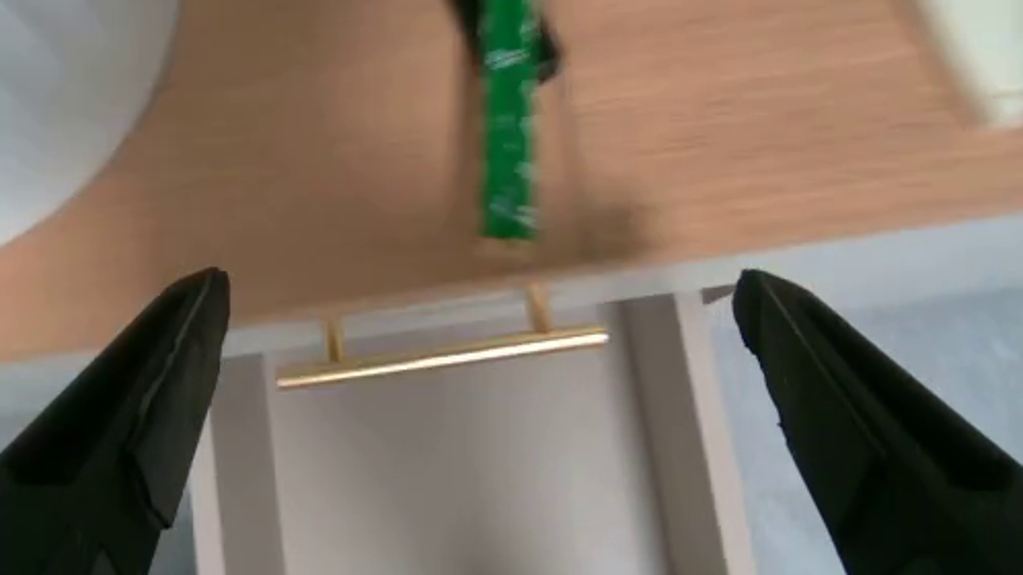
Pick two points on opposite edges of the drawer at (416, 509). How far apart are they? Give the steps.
Real span ≈ 35.8 cm
Edge pixels: (195, 535), (738, 473)
Apparent span = √((738 − 195)² + (535 − 473)²) = 547 px
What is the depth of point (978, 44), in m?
0.189
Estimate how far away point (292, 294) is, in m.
0.183
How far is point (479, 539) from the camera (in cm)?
57.4
